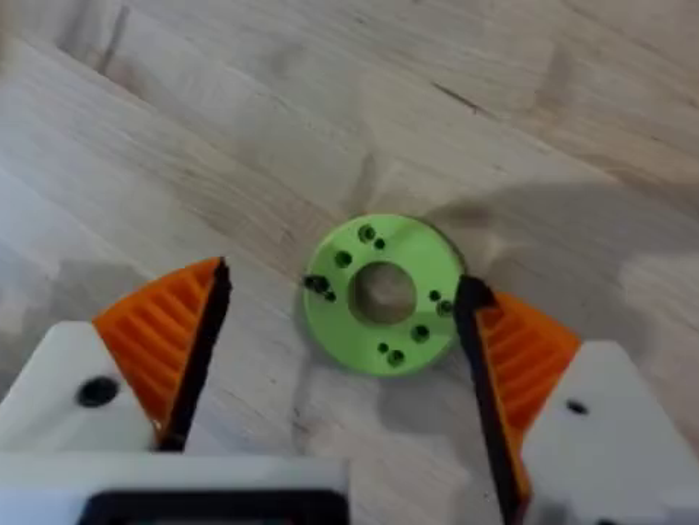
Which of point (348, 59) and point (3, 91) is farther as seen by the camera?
point (3, 91)

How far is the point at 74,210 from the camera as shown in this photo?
34.8 cm

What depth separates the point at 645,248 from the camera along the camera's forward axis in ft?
0.894

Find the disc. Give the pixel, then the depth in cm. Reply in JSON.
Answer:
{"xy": [385, 292], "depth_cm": 30.3}

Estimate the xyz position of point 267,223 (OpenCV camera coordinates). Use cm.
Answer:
(-4.9, -2.3, 31.7)

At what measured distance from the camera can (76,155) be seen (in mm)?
346

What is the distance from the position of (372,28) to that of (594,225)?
0.526 feet

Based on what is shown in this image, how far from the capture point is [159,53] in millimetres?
328

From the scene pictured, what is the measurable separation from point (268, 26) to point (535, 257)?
7.92 inches

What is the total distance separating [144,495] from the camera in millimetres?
108

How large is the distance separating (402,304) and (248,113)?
0.146m

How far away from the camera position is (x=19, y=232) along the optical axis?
1.178ft

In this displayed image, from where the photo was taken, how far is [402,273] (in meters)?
0.299

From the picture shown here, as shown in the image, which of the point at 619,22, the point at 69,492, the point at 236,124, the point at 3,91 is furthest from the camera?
the point at 3,91

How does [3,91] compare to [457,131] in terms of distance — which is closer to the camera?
[457,131]

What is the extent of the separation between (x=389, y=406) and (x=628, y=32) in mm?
232

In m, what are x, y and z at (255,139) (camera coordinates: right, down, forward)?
(-0.056, -0.074, 0.316)

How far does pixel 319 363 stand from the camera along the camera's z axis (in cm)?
31.5
